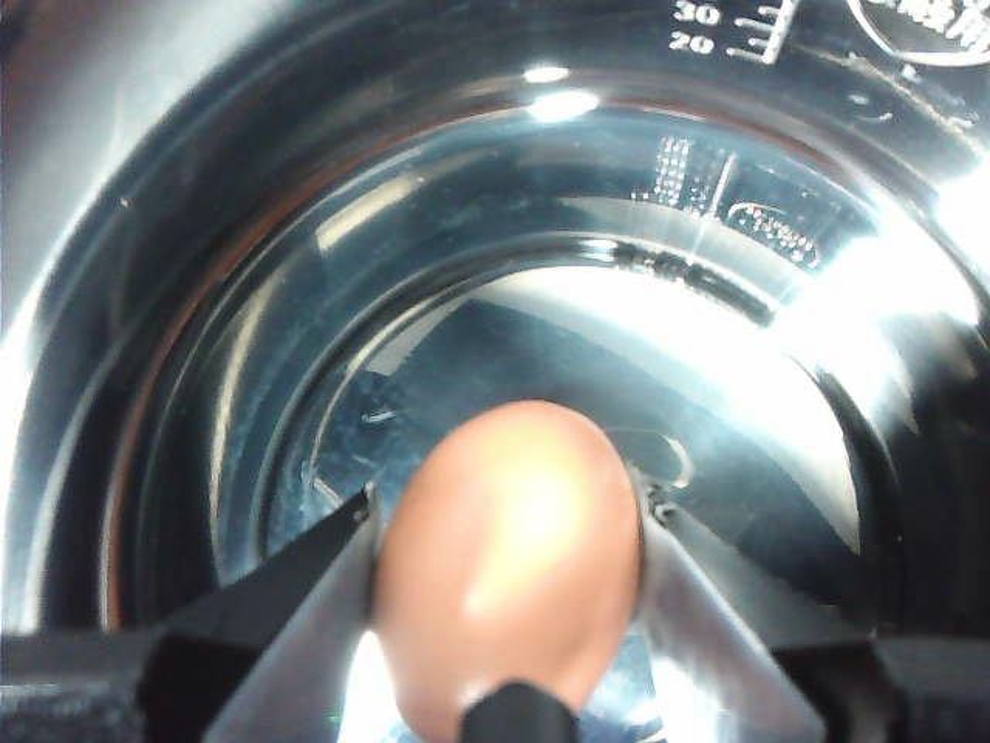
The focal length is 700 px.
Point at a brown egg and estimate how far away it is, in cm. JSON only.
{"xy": [506, 581], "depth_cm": 10.0}
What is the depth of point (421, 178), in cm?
15.5
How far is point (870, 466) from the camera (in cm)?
15.8
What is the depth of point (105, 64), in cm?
10.7
